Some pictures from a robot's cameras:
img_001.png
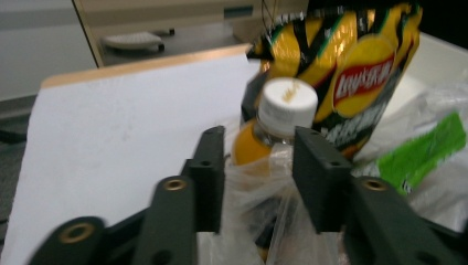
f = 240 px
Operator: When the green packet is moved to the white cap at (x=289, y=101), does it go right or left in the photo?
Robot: left
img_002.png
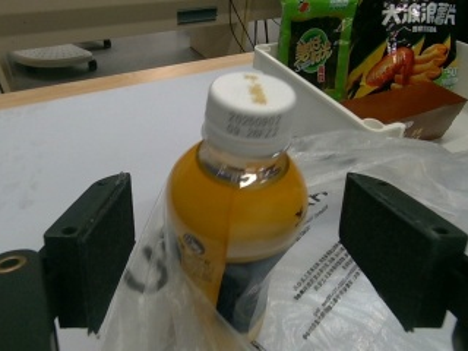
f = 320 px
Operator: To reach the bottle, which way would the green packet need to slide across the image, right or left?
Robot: left
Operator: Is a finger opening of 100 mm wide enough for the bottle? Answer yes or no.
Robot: yes
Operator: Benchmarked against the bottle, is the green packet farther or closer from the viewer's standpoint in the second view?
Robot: farther
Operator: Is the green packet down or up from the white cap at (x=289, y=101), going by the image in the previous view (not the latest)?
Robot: down
